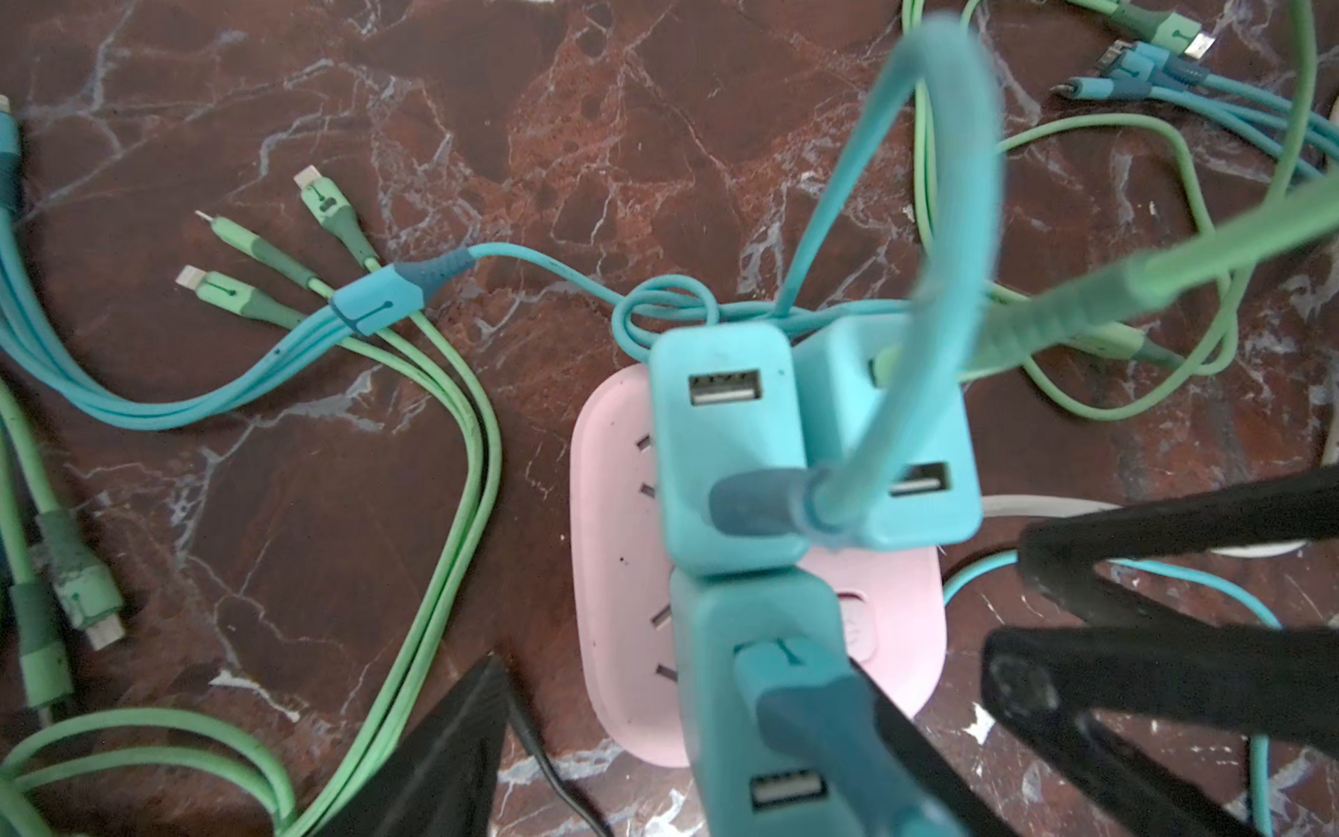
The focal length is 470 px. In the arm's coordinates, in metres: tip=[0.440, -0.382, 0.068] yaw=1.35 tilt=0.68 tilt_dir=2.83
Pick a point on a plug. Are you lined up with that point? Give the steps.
Plug: at (717, 724)
Going straight down, the gripper lands at: (655, 655)
Offset right in the picture ≈ 0.007 m
Offset up in the picture ≈ 0.002 m
Picture right, in the arm's axes = (cos(yaw), sin(yaw)) = (cos(1.35), sin(1.35)) = (0.219, 0.976)
Picture up, in the arm's axes = (-sin(yaw), cos(yaw)) = (-0.976, 0.219)
Move = offset right * picture right + offset up * picture up = 0.007 * (0.219, 0.976) + 0.002 * (-0.976, 0.219) = (0.000, 0.007) m
New position = tip + move = (0.440, -0.382) + (0.000, 0.007) = (0.440, -0.375) m
Distance to move = sqrt(0.000^2 + 0.007^2) = 0.007 m
Lined up (within 0.02 m)? 0.007 < 0.02, so yes
